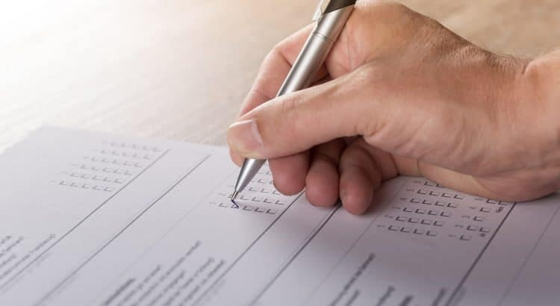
the pen barrel @ x=315, y=50-the spot at pixel x=196, y=48 closer to camera: the pen barrel @ x=315, y=50
the spot at pixel x=167, y=41 range from camera: 74.5 centimeters
depth reading for the spot at pixel x=86, y=139: 58.4 centimeters
